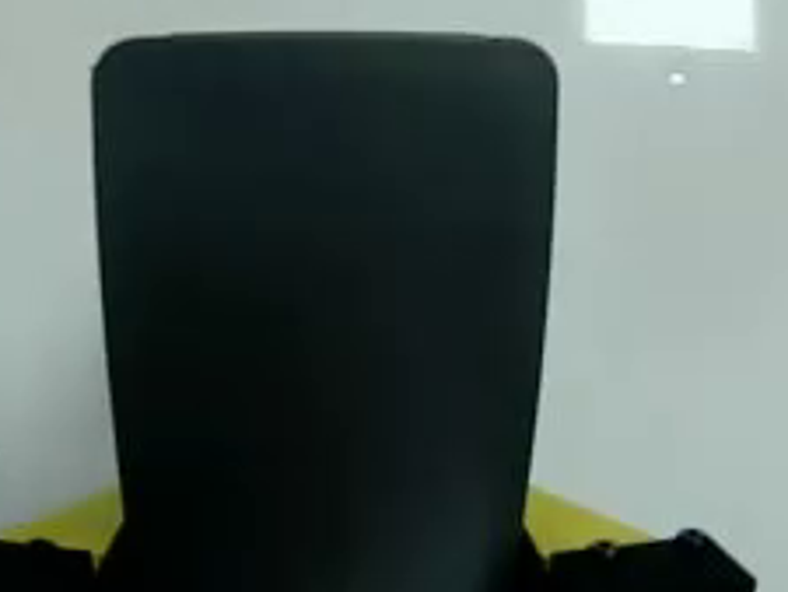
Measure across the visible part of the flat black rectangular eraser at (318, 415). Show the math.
Real span ≈ 4.9 cm
Edges: (113, 415), (534, 415)
Span in pixels = 534 - 113 = 421 px
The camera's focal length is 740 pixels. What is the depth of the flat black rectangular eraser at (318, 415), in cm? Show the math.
Distance from the camera = focal length * real span / span in pixels = 740 * 4.9 / 421 = 8.6 cm
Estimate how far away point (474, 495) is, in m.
0.081
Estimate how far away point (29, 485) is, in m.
0.226
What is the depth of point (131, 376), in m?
0.080
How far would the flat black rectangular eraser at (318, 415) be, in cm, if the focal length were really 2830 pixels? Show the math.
Distance from the camera = focal length * real span / span in pixels = 2830 * 4.9 / 421 = 32.9 cm
